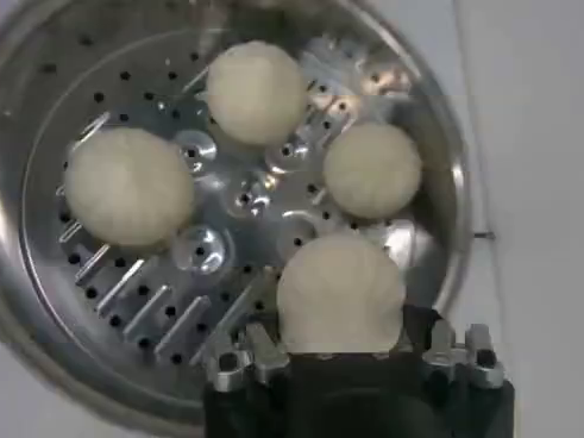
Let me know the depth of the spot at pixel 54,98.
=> 26.9 cm.
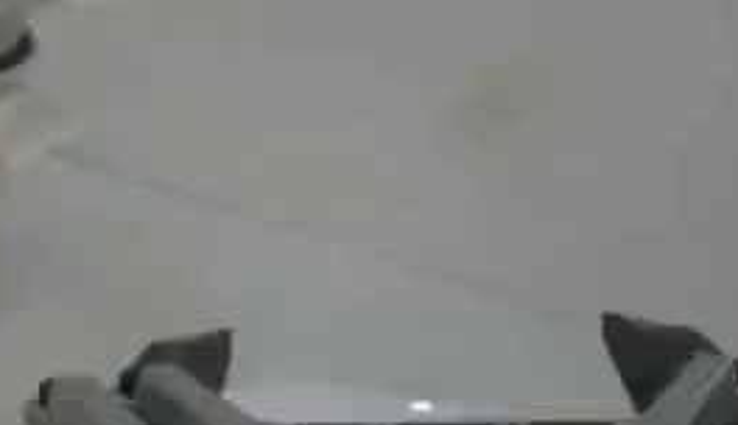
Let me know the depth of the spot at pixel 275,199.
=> 70.9 cm.
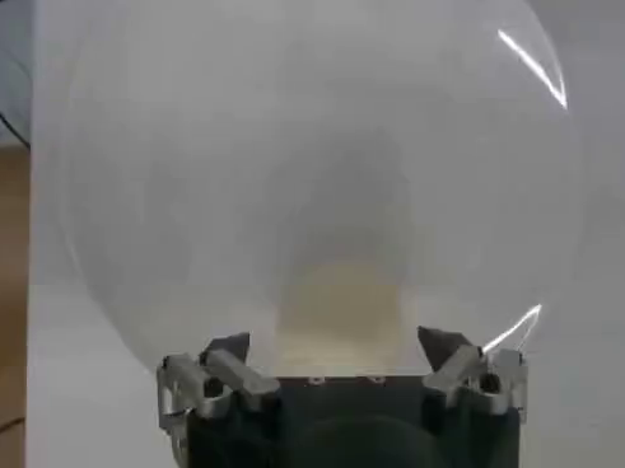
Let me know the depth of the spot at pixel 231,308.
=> 25.4 cm.
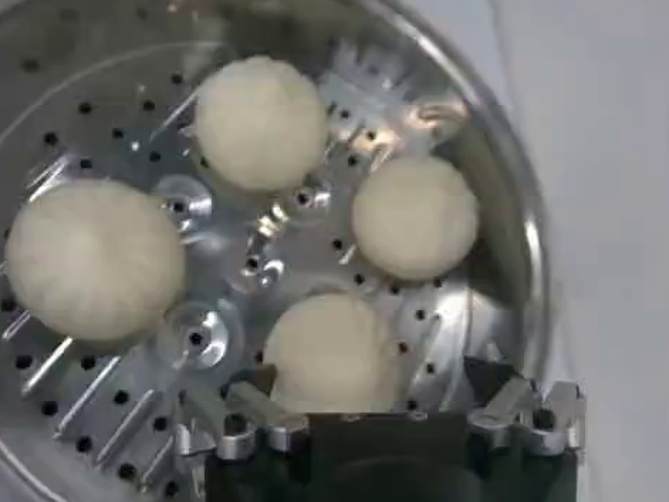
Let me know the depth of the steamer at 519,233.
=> 25.2 cm.
